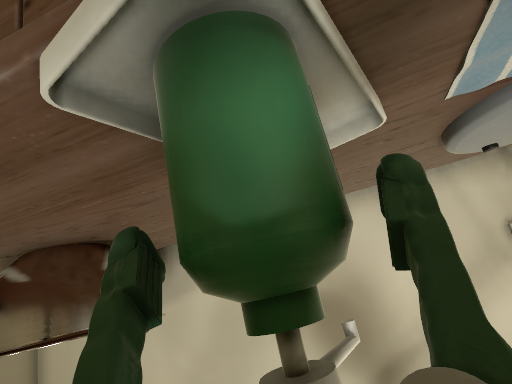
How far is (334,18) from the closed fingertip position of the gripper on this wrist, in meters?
0.104

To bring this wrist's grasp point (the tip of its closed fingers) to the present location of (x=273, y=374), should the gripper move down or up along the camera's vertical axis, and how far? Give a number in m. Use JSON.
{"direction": "down", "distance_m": 0.061}

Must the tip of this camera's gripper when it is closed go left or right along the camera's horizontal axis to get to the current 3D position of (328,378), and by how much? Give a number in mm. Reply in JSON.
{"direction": "right", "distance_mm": 23}

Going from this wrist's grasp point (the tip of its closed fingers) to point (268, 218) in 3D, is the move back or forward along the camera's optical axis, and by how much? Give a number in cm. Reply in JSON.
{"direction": "back", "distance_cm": 4.0}

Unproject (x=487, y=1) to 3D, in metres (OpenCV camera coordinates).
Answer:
(0.123, -0.101, 0.159)

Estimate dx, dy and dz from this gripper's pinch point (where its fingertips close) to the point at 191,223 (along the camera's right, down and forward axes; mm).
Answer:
(-25, -1, -29)

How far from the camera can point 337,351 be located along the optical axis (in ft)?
0.473

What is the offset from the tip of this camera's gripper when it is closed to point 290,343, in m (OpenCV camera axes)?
(0.010, 0.045, -0.022)

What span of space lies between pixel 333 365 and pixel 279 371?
0.023 metres

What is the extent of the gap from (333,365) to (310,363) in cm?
1.3

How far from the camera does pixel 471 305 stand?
0.204 ft

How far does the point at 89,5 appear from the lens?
0.338 ft

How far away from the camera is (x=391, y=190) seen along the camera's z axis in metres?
0.104

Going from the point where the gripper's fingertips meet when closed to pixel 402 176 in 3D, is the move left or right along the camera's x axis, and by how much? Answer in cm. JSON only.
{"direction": "right", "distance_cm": 5.0}

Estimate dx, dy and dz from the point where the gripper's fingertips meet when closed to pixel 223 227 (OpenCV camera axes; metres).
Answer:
(-0.013, 0.000, -0.038)

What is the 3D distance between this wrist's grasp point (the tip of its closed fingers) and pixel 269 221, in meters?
0.040

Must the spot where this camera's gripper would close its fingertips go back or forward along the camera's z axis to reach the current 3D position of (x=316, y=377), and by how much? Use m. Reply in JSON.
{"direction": "back", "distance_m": 0.030}

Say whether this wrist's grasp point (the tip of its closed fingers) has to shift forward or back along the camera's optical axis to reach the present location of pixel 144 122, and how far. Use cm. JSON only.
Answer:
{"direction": "forward", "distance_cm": 3.4}

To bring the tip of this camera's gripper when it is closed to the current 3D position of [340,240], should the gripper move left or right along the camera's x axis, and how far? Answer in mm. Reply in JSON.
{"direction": "right", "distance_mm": 28}

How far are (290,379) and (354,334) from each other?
7.5 centimetres
